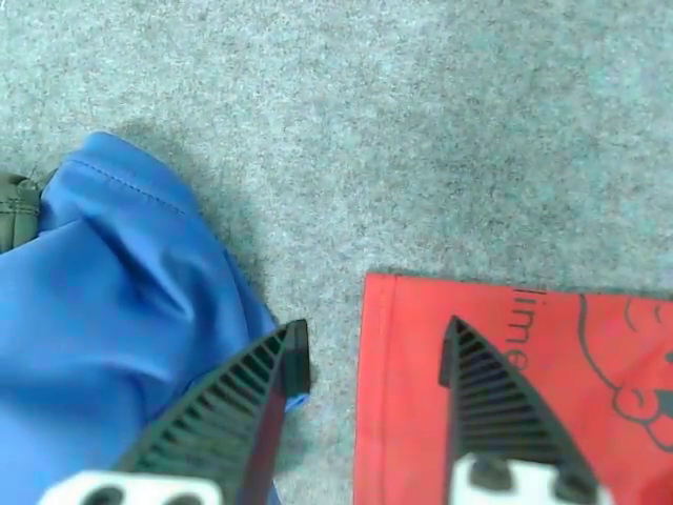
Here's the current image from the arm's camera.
Estimate, in the real 3D scene, the distance from pixel 244,488 to the red shirt at pixel 400,420. Use centimetres. Answer: Best guess: 19.2cm.
Estimate, in the real 3D scene, the distance from pixel 180,455 to pixel 31,122. Use centimetres. Answer: Best guess: 25.2cm.
Estimate, in the real 3D scene, the distance from pixel 230,79 to pixel 34,140. Use centimetres. Answer: Best guess: 11.3cm.
